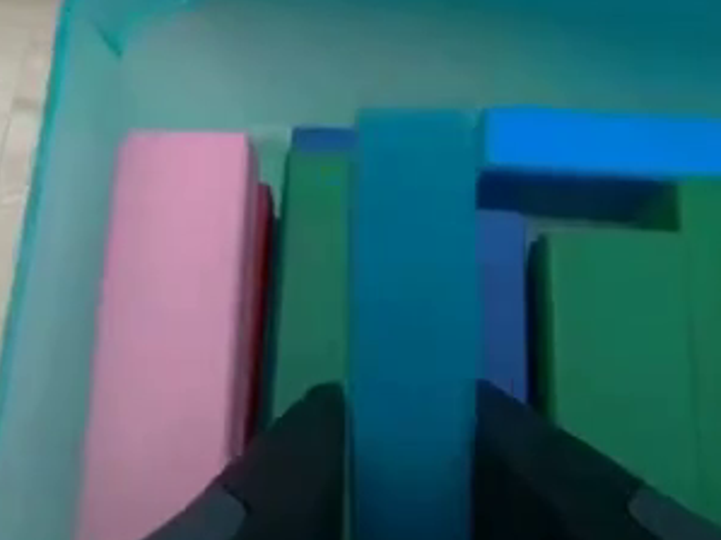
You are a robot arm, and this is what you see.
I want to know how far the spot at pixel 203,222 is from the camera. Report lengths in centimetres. Roughly 13.0 centimetres.
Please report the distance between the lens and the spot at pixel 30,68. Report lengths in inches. Roughly 7.4 inches.
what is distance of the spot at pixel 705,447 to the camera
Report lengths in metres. Roughly 0.126 metres.
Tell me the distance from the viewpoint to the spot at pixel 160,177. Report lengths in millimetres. Roughly 132 millimetres.
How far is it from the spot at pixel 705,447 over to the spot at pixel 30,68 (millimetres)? Roughly 168 millimetres.
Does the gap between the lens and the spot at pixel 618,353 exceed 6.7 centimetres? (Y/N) Y.
